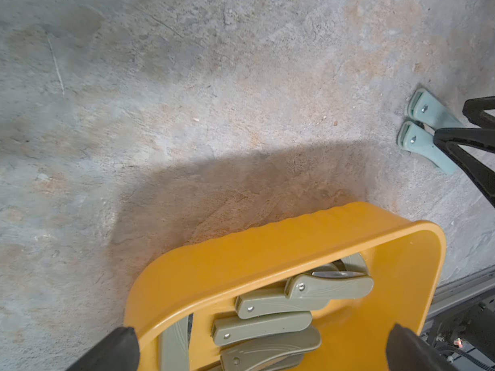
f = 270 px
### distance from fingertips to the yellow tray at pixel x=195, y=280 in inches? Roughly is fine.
2in

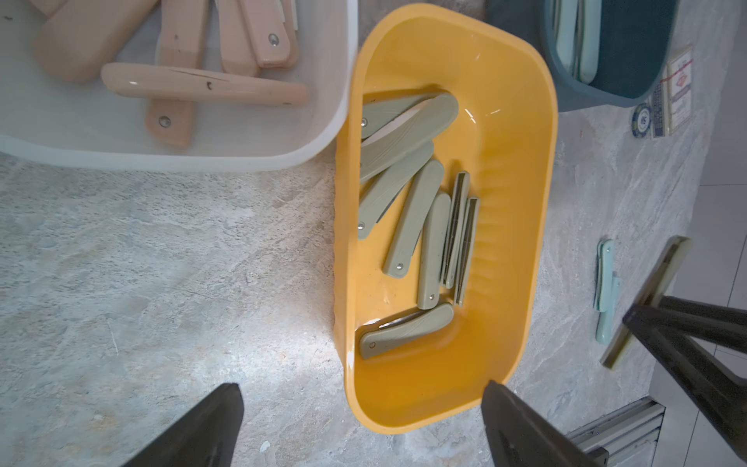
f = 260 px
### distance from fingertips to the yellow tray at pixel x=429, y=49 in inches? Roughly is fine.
7in

